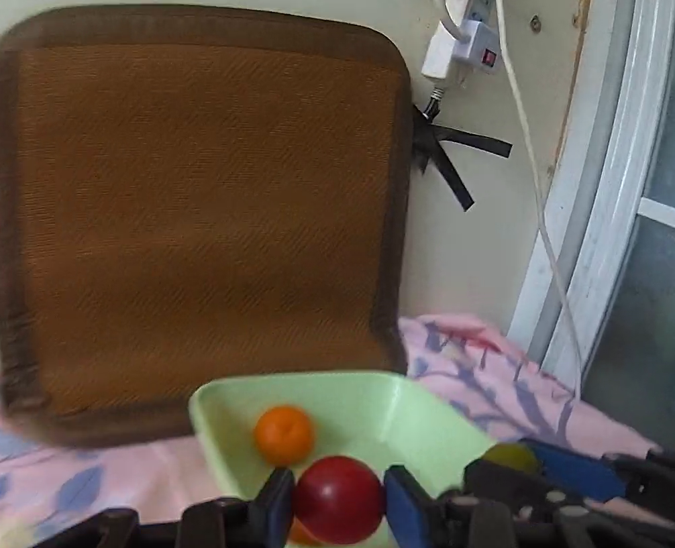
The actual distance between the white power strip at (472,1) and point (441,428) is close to 40 centimetres.
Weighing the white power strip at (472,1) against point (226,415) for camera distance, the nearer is point (226,415).
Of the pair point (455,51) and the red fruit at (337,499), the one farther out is point (455,51).
